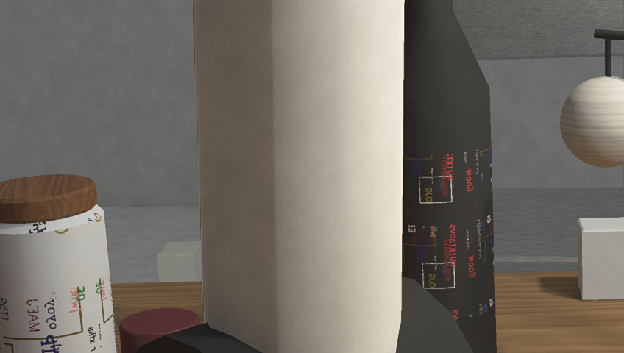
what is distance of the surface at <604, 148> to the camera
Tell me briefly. In this image, the depth of the surface at <604, 148> is roughly 0.746 meters.
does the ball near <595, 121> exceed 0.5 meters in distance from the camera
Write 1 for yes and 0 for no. 1
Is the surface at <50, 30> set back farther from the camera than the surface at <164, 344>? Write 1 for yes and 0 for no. 1
